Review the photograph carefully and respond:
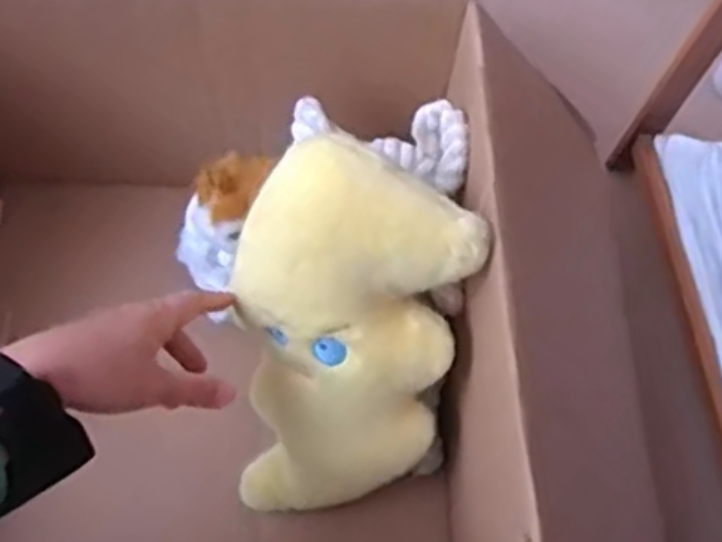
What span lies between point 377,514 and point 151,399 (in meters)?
0.251

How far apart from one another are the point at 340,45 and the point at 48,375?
0.342m

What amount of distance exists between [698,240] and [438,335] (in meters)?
0.326

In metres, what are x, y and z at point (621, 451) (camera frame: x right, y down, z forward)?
(0.173, 0.120, 0.606)

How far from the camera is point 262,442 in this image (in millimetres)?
690

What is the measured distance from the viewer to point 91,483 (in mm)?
651

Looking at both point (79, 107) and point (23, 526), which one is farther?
point (79, 107)

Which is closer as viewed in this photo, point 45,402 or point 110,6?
point 45,402

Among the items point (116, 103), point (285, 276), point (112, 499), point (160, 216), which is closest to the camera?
point (285, 276)

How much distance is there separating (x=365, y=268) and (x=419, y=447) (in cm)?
15.3

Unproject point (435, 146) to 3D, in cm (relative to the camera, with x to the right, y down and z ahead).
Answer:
(5.4, -9.0, 65.6)

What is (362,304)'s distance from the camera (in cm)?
56.9

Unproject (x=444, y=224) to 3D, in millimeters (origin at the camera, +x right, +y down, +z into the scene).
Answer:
(50, -28, 544)

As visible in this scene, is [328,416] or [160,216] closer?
[328,416]

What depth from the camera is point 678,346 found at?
799 mm

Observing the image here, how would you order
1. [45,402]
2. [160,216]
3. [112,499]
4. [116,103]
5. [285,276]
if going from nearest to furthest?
[45,402] < [285,276] < [112,499] < [116,103] < [160,216]

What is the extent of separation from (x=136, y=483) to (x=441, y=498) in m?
0.231

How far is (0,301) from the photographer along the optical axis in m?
0.795

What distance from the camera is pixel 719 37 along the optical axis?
75.6 cm

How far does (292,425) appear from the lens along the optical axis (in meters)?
0.630

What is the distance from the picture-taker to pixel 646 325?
2.669 ft

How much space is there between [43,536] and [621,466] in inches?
15.73

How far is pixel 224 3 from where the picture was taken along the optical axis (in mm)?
646
